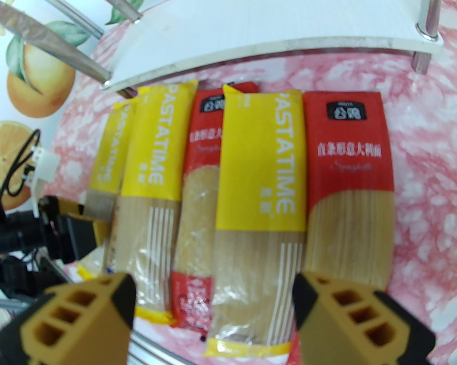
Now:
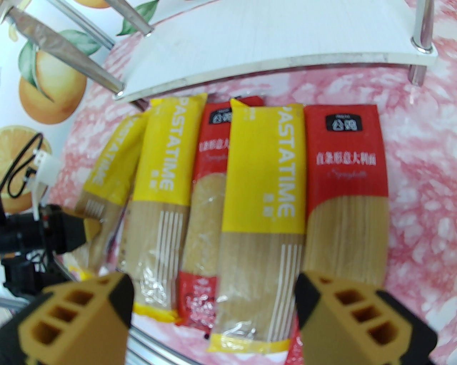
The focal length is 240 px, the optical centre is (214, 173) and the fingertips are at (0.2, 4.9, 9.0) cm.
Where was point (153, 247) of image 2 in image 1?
[144, 246]
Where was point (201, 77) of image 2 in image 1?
[191, 62]
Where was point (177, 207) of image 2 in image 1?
[168, 202]
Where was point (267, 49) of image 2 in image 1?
[262, 31]
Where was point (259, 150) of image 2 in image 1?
[255, 140]
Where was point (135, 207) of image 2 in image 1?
[124, 203]
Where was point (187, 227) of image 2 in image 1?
[179, 224]
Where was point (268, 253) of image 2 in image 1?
[266, 253]
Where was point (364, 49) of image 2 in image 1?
[367, 33]
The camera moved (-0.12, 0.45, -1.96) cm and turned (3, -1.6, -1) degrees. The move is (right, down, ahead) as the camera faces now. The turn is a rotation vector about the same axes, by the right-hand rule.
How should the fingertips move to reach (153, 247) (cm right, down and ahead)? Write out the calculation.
In image 1: (144, 246)
Lens distortion: small
Without the rotation = (144, 246) rotated by (-3, 1.6, 1) degrees = (149, 258)
Disparity in y = 258 - 247 = 11 px
Pixels from centre = 258 - 173 = 85 px
Depth = (focal length * move down - pixels from centre * move ahead) / disparity = (240 * 0.45 - 85 * (-1.96)) / 11 = (108 - (-166.6)) / 11 = 274.6 / 11 = 25.0 cm
Right of the camera ≈ -6.7 cm
Down from the camera ≈ 8.3 cm
From the fingertips = (right, down, depth) - fingertips = (-6.7, 8.3, 25.0) - (0.2, 4.9, 9.0) = (-6.9, 3.4, 16.0) cm
Would the fingertips close on that exact spot? no
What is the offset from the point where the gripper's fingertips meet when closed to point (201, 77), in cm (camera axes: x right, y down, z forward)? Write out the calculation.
In image 1: (191, 62)
Lens distortion: small
Without the rotation = (191, 62) rotated by (-3, 1.6, 1) degrees = (200, 77)
Disparity in x = 200 - 201 = -1 px, too small to triangulate
Estimated depth ≈ 29.1 cm
Right of the camera ≈ -1.6 cm
Down from the camera ≈ -12.3 cm
From the fingertips = (right, down, depth) - fingertips = (-1.6, -12.3, 29.1) - (0.2, 4.9, 9.0) = (-1.8, -17.2, 20.1) cm
Would the fingertips close on that exact spot? no
